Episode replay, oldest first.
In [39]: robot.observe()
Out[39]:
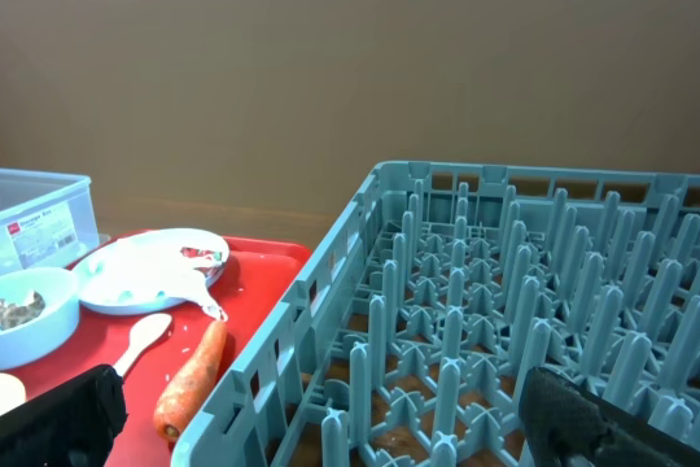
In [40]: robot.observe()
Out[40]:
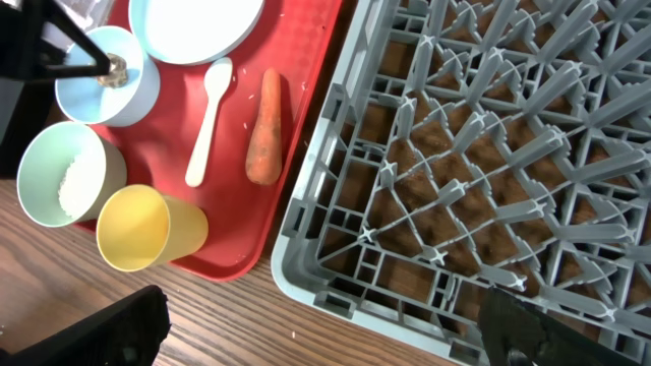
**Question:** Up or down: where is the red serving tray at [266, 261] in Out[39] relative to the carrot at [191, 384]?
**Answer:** up

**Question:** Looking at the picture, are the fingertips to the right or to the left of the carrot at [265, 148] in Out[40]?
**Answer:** right

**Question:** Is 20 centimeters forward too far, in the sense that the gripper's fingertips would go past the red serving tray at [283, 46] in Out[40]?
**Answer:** no

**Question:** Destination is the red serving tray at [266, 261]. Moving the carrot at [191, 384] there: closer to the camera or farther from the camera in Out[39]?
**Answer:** farther

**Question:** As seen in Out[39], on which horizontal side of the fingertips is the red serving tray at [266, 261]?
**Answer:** left

